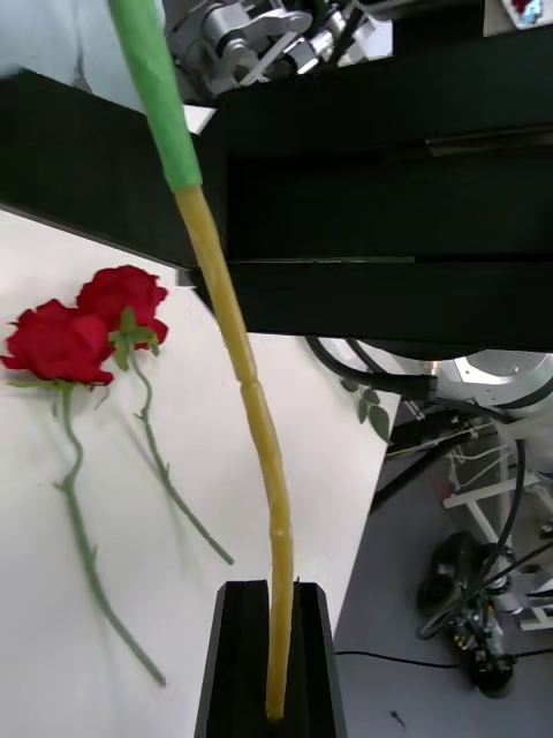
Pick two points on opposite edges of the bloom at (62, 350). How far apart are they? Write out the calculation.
True span ≈ 5.8 cm
Opposite edges: (52, 379), (76, 310)
Span in the image = sqrt((76 - 52)^2 + (379 - 310)^2) = 73 px
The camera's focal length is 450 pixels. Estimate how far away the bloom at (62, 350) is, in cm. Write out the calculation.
Depth = focal length * true span / span in the image = 450 * 5.8 / 73 = 35.8 cm
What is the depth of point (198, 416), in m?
0.51
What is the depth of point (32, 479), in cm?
34.4
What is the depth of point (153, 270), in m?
0.56
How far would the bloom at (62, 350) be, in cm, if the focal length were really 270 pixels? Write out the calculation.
Depth = focal length * true span / span in the image = 270 * 5.8 / 73 = 21.5 cm
